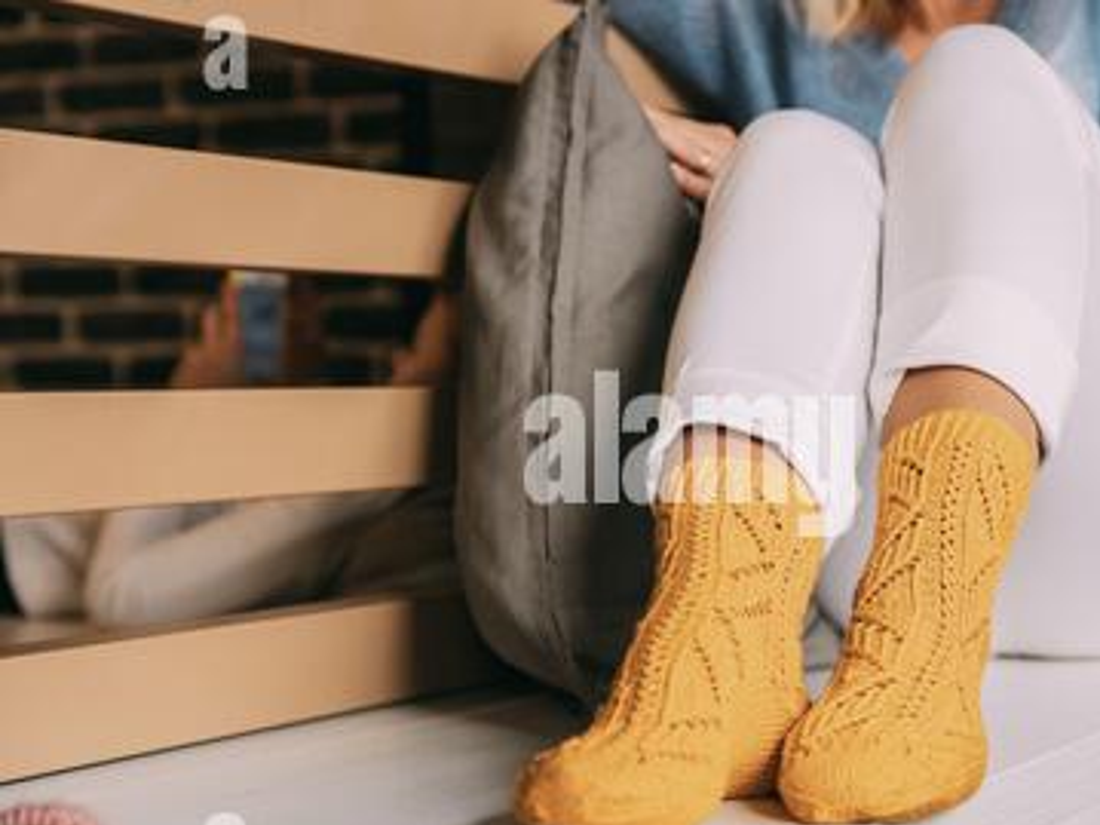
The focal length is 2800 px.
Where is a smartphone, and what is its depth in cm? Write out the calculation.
Position in the image: (261, 323)
Opposite edges: (258, 274), (265, 381)
Apparent size = sqrt((265 - 258)^2 + (381 - 274)^2) = 107 px
Actual size: about 11.7 cm
Distance = focal length * actual size / apparent size = 2800 * 11.7 / 107 = 306.2 cm
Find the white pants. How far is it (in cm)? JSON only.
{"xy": [1012, 311], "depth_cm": 140.3}
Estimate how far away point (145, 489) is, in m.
1.51
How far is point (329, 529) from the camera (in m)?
1.79
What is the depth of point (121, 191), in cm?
148.9
